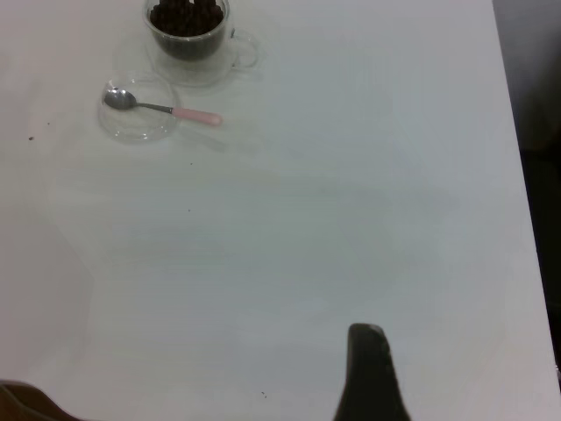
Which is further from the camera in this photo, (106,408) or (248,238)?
(248,238)

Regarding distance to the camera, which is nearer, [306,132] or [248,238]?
[248,238]

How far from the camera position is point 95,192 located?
1.723 ft

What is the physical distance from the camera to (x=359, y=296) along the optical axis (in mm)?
488

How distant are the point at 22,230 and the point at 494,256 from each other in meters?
0.45

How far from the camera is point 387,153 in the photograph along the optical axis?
1.856 feet

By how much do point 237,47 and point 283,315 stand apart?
1.072 feet

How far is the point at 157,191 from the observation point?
52.9 centimetres

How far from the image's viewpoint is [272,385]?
0.45 m

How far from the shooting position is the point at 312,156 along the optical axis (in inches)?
22.00

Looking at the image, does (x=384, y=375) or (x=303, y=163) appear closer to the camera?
(x=384, y=375)

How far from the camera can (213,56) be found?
1.985ft

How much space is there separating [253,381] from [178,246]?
0.14m

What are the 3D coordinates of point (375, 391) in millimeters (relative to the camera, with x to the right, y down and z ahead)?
(18, 31, 95)

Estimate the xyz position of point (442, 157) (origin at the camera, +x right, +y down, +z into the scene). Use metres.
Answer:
(0.175, -0.062, 0.566)

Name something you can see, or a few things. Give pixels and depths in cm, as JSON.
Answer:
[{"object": "lid", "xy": [136, 118], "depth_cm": 57.0}, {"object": "spoon", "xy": [167, 109], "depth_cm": 57.6}, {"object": "coffee cup", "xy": [188, 30], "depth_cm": 55.6}]

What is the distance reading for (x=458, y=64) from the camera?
0.63 meters

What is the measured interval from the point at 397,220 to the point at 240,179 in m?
0.16
